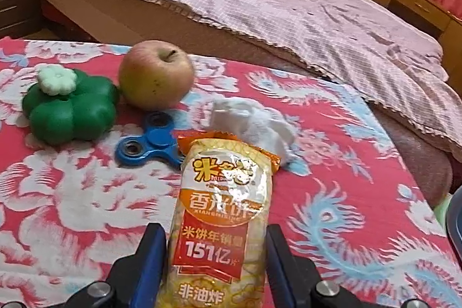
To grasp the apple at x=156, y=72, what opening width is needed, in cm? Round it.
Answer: approx. 7 cm
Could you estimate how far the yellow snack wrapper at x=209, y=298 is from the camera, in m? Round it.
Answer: approx. 0.10 m
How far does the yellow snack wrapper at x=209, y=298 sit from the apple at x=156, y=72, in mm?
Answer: approx. 205 mm
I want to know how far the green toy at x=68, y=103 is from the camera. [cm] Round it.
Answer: approx. 24 cm
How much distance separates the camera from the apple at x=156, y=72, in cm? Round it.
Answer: approx. 26 cm
